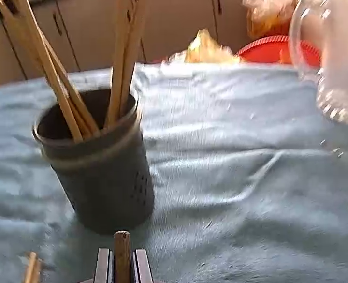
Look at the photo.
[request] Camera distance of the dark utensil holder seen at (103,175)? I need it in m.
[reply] 0.204 meters
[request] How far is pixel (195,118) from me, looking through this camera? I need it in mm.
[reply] 368 millimeters
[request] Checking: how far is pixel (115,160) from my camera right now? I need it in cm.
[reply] 20.3 centimeters
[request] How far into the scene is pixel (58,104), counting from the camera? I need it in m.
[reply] 0.228 meters
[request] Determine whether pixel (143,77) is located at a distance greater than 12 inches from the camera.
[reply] yes
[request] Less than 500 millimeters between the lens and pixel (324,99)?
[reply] yes
